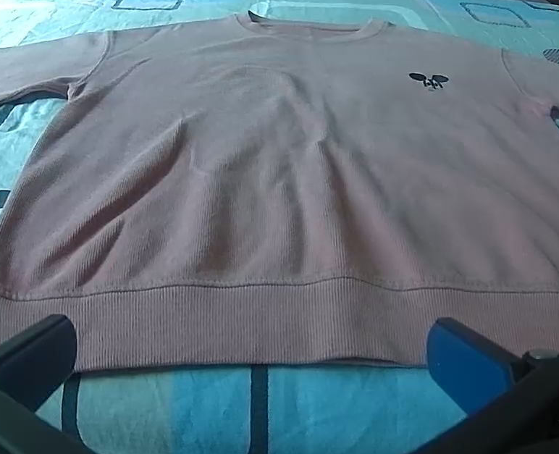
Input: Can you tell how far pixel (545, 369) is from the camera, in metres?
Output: 0.093 metres
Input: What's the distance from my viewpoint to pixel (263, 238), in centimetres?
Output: 33.9 centimetres
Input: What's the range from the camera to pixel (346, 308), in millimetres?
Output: 292 millimetres
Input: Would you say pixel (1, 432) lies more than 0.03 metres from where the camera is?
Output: Yes
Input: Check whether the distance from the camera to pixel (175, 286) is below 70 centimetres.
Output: Yes
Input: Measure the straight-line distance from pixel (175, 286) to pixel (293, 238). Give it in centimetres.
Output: 8.0 centimetres
